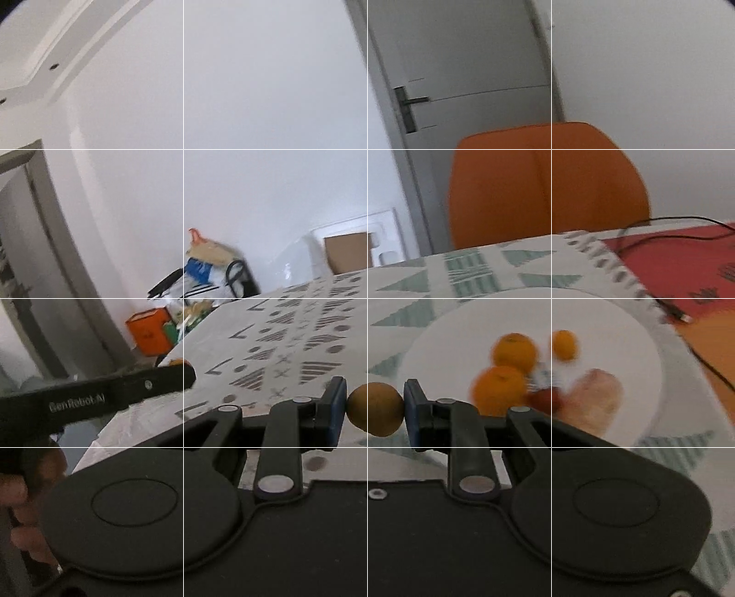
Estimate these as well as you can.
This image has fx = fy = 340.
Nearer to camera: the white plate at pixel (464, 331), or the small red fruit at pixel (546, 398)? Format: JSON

{"value": "small red fruit"}

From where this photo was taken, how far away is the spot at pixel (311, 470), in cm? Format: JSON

{"value_cm": 24.6}

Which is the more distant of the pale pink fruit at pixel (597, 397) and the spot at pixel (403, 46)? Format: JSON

{"value": "spot at pixel (403, 46)"}

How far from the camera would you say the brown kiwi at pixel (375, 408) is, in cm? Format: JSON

{"value_cm": 11.7}

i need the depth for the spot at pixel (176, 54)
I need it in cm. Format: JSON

{"value_cm": 133.8}

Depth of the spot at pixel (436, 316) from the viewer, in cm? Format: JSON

{"value_cm": 38.0}

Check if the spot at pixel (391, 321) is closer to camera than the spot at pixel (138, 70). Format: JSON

{"value": true}

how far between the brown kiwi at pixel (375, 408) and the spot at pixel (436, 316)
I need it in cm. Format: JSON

{"value_cm": 27.3}

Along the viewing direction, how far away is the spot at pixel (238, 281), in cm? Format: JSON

{"value_cm": 188.8}

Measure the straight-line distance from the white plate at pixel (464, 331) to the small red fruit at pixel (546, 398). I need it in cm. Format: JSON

{"value_cm": 10.9}

